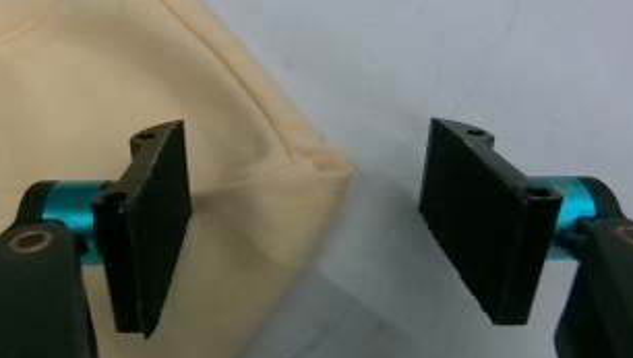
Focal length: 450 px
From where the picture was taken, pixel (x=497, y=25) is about 0.13 m away.
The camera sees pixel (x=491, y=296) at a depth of 0.08 m.
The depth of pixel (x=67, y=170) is 0.10 m.
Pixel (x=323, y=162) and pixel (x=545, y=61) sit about 0.07 m from each other.
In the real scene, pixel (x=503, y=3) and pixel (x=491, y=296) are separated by 0.09 m, point to point.
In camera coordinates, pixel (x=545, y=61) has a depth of 0.12 m.
